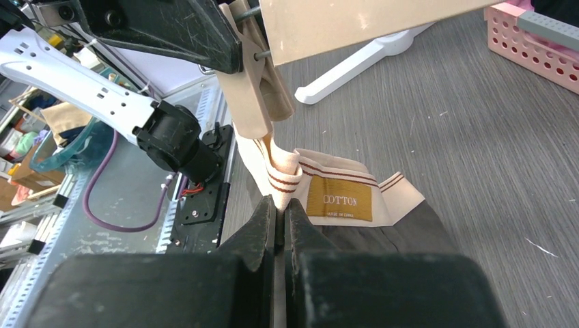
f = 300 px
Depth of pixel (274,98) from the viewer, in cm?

Around 14.2 cm

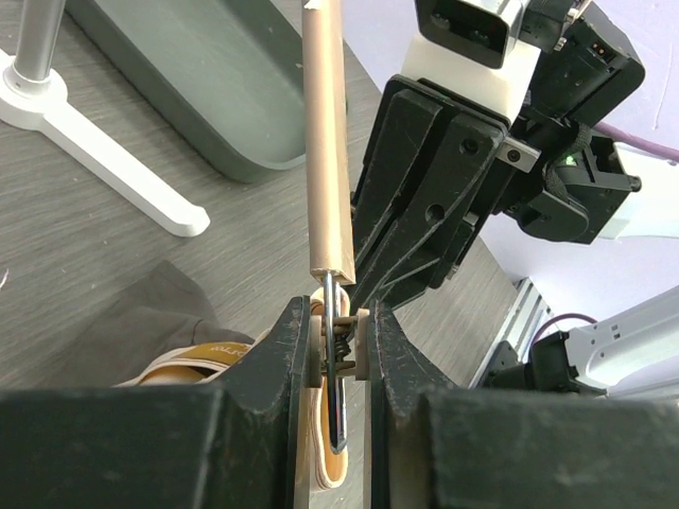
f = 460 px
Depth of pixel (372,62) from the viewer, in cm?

Around 87.6 cm

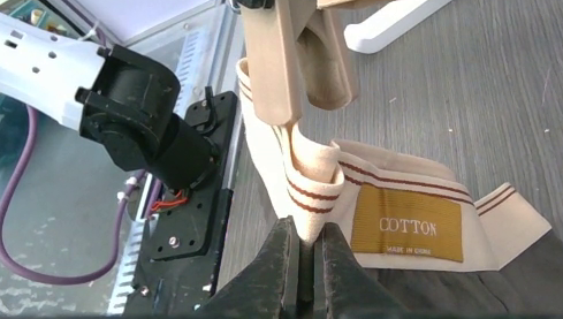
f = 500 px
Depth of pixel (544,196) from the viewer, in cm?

Around 32.6 cm

